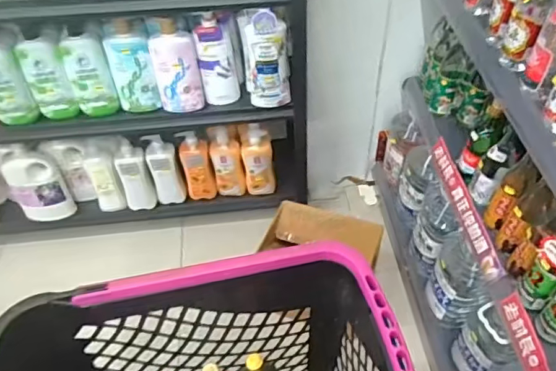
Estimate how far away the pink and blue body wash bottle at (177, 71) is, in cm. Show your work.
Edges: (165, 17), (185, 113)
Actual size ≈ 25.4 cm
Size in the image = √((185 − 165)² + (113 − 17)²) = 98 px
Focal length ≈ 490 px
Distance from the camera = focal length × actual size ÷ size in the image = 490 × 25.4 ÷ 98 = 127.0 cm
